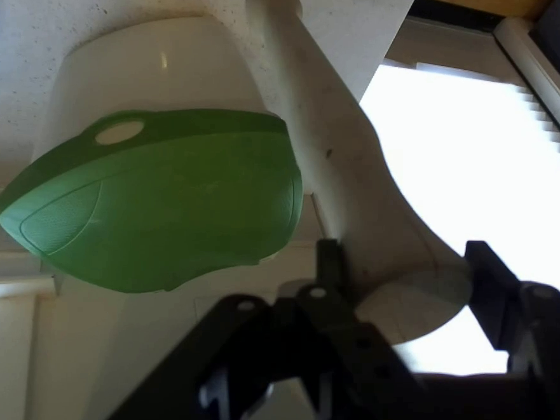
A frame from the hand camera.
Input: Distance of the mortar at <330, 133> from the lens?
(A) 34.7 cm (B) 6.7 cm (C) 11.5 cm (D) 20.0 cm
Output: D
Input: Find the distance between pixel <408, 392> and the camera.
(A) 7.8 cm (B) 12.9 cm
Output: A
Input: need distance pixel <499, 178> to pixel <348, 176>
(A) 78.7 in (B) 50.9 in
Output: B
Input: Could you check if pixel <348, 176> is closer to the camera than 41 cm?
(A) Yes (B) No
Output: A
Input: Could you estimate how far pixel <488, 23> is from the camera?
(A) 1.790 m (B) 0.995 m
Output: A
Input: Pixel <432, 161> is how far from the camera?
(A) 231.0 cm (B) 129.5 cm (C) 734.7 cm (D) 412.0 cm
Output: B
